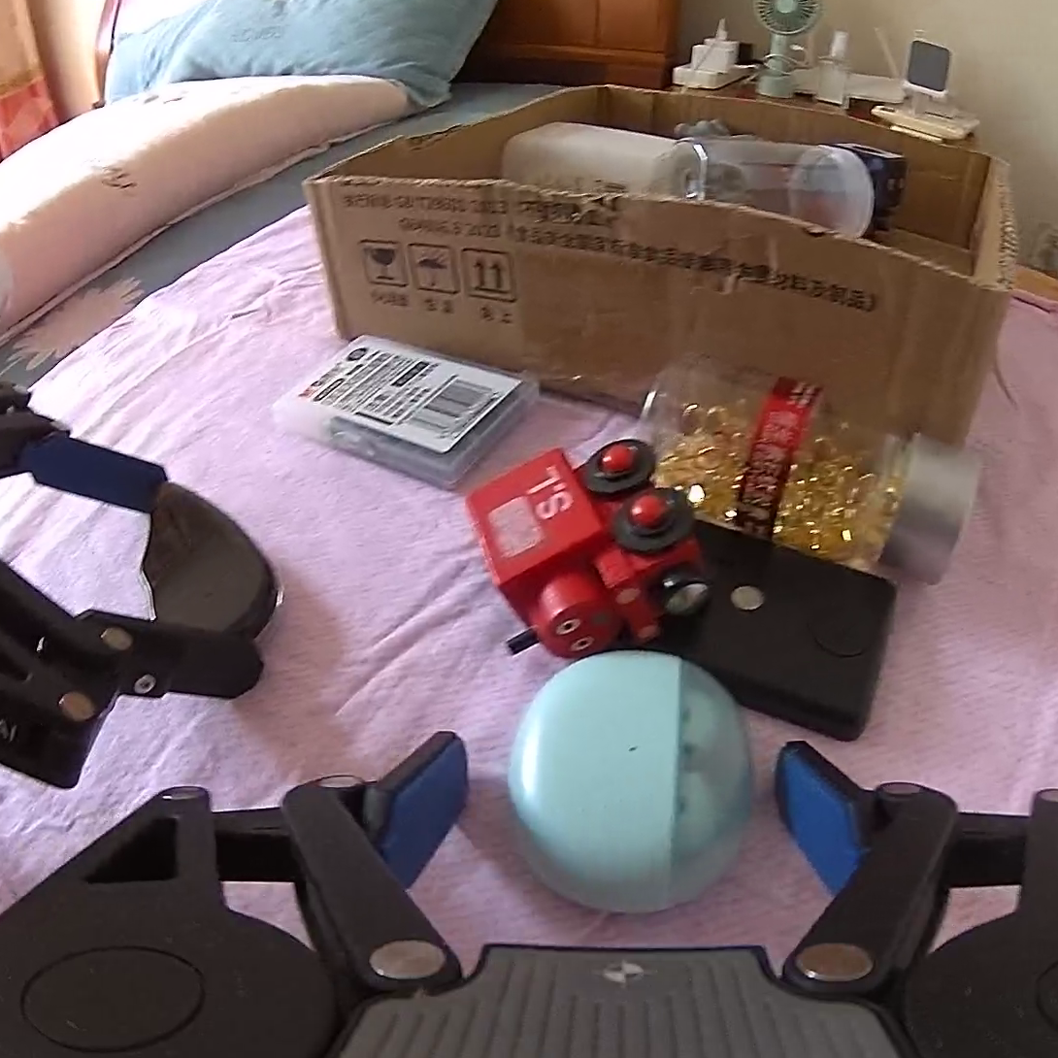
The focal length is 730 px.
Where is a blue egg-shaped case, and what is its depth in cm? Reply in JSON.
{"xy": [634, 782], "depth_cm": 12.2}
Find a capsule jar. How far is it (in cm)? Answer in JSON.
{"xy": [794, 472], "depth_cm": 18.4}
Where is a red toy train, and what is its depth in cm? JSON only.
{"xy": [590, 549], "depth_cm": 16.7}
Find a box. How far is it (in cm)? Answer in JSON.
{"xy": [648, 258], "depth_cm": 20.3}
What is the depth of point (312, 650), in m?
0.18
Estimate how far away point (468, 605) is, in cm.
19.6
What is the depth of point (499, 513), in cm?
18.0
